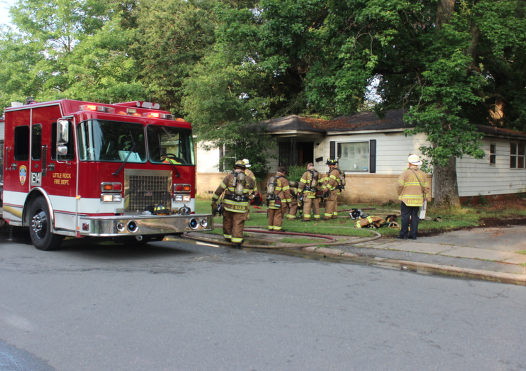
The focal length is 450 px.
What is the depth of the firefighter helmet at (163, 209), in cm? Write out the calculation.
Edge pixels: (153, 210), (171, 210)
True span ≈ 31.8 cm
Span in the image = 171 − 153 = 18 px
Depth = focal length × true span ÷ span in the image = 450 × 31.8 ÷ 18 = 795.0 cm
